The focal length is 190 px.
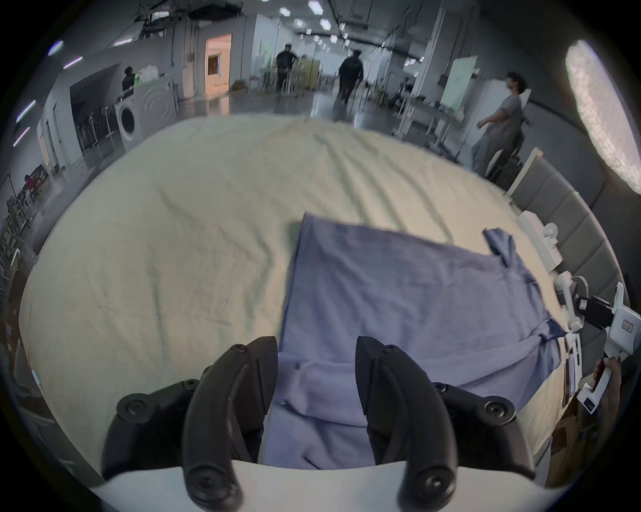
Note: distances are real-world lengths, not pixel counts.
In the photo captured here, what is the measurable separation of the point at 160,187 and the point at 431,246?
540 mm

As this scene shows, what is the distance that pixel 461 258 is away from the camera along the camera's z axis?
29.3 centimetres

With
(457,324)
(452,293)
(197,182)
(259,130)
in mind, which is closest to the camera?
(457,324)

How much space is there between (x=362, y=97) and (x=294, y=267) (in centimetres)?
672.9

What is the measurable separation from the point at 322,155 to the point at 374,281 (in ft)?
1.137

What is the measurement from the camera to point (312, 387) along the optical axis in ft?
0.496

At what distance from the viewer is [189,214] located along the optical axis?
251 millimetres

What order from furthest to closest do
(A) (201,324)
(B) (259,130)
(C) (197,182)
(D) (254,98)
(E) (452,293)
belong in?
1. (D) (254,98)
2. (B) (259,130)
3. (C) (197,182)
4. (E) (452,293)
5. (A) (201,324)

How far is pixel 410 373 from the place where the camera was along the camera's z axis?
60 mm

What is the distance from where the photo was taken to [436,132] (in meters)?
3.337

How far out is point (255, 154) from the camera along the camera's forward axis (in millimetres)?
392

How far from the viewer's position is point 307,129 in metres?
0.552

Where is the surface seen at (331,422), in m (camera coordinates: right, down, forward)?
(0.010, 0.154, 0.132)

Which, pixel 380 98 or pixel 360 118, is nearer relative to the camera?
pixel 360 118

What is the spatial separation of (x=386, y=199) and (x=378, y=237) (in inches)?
4.72

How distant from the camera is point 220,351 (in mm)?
156

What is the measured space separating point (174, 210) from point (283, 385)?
31.0cm

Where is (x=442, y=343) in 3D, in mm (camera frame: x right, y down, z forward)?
(155, 110, 193)

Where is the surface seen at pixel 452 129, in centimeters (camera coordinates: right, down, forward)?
(266.3, -258.4, 264.8)

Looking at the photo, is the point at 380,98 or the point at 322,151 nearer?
the point at 322,151

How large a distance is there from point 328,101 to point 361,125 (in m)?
2.085

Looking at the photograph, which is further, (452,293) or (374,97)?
(374,97)

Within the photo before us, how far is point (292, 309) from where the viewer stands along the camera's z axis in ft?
0.640
